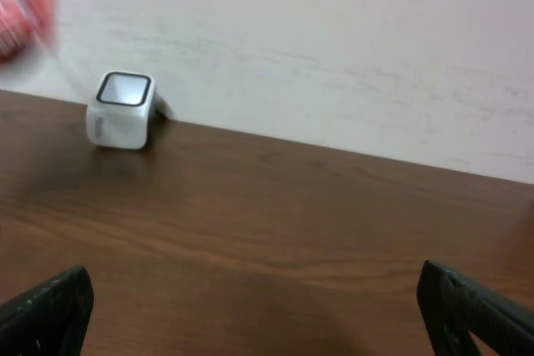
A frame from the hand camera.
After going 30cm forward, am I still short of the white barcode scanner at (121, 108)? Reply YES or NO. YES
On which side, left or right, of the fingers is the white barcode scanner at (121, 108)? left
